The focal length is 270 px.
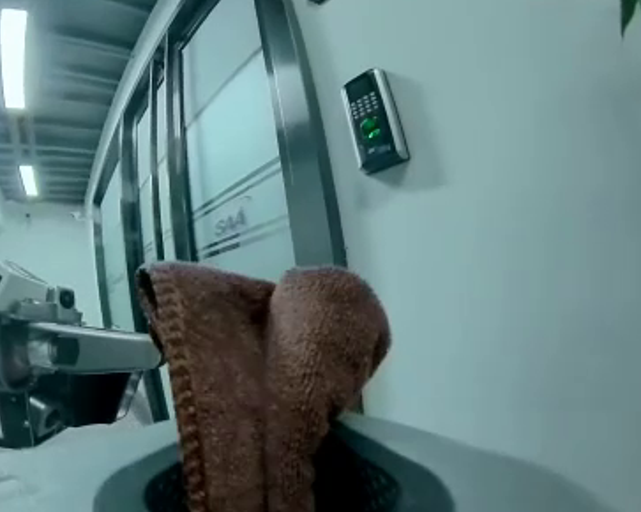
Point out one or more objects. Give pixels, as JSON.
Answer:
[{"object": "reddish-brown cloth", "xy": [267, 392]}]

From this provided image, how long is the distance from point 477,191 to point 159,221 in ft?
4.981

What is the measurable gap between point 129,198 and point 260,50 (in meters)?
1.674

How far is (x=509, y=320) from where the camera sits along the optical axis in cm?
35.8

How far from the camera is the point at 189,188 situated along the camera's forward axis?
1.129m

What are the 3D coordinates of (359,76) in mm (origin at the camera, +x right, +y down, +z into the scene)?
(82, -338, 460)

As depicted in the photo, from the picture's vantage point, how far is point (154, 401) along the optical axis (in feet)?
5.851

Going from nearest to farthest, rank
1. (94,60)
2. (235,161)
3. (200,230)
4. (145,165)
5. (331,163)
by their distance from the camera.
(331,163), (235,161), (200,230), (145,165), (94,60)

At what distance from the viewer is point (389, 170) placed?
1.547ft

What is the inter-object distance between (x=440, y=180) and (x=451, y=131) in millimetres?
82

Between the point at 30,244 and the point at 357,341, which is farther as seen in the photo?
the point at 30,244

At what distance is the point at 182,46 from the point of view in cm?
114.5

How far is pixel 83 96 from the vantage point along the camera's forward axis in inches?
86.73

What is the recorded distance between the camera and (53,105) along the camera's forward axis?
2.085 meters

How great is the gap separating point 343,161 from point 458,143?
0.219 meters

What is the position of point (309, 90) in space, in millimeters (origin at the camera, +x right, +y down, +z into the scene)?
(-15, -371, 551)

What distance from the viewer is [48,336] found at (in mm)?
134

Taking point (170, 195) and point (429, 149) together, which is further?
point (170, 195)
